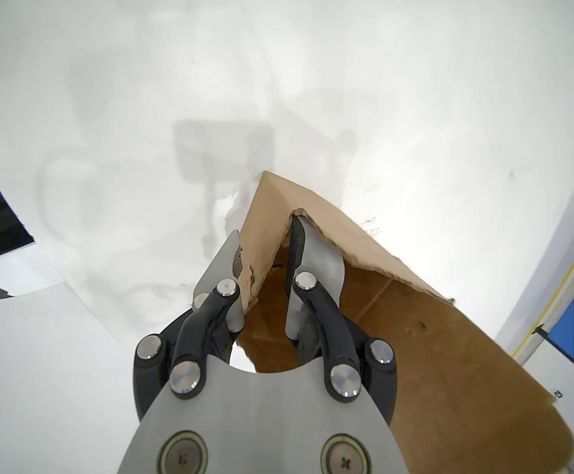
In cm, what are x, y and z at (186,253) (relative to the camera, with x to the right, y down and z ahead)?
(-7.9, 1.6, 18.7)

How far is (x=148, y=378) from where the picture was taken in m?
0.063

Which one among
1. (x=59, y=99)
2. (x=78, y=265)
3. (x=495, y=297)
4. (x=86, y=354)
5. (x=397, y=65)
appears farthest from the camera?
(x=86, y=354)

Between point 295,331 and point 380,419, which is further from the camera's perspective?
point 295,331

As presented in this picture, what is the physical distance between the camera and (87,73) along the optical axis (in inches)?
4.67

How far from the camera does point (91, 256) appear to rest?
171mm

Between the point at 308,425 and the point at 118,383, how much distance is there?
5.916 feet

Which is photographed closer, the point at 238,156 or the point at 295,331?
the point at 295,331

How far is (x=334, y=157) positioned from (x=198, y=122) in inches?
4.01

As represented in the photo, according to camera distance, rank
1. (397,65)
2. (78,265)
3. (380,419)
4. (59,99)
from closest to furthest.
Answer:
(380,419)
(59,99)
(397,65)
(78,265)

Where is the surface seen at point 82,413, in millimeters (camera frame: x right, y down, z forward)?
(-1319, 1196, 1388)

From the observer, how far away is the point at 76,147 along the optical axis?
13.5 cm

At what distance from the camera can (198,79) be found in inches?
5.18

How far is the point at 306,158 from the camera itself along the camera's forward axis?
0.169 metres

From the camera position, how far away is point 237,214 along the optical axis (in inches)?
7.06

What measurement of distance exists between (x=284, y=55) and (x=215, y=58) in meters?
0.043

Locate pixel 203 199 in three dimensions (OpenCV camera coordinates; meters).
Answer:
(-0.058, -0.026, 0.168)

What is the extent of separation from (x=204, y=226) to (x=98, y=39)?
129mm

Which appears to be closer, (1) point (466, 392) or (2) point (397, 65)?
(1) point (466, 392)

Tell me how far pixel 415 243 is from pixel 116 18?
30.1 cm

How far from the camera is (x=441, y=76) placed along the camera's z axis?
15.8 cm

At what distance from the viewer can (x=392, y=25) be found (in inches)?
5.35

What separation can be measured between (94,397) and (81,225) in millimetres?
1867
